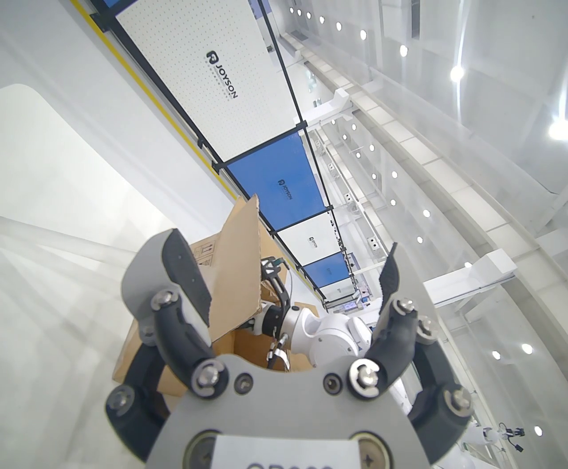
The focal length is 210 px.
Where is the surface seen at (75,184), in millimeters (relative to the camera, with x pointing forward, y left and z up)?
(348, 372, 86)

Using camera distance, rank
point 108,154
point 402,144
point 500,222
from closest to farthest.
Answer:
point 108,154 → point 500,222 → point 402,144

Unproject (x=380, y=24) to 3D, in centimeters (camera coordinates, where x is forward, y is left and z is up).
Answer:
(522.6, -243.8, 559.7)

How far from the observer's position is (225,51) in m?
1.673

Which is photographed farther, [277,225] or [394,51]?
[394,51]

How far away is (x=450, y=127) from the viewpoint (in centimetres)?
498.9

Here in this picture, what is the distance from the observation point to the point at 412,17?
437.9 cm

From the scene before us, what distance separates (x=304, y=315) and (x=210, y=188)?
206.6cm

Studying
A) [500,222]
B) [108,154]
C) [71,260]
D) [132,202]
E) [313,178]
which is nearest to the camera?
[71,260]

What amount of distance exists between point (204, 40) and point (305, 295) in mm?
4014

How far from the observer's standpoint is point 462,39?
12.201 feet

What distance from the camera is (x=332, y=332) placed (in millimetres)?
333

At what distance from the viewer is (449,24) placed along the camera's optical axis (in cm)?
376.1

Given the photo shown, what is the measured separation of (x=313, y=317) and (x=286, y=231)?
3.126 meters

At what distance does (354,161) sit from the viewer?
25.574 ft

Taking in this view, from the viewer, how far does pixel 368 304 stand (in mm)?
5383

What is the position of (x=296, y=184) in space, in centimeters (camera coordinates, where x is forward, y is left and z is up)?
(286.4, -11.5, 66.9)

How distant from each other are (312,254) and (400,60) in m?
5.788

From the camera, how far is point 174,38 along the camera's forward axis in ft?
5.062

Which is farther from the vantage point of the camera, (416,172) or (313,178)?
(416,172)

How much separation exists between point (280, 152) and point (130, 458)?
8.390 feet

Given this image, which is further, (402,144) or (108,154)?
(402,144)

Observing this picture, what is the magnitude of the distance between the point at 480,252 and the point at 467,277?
81.7cm
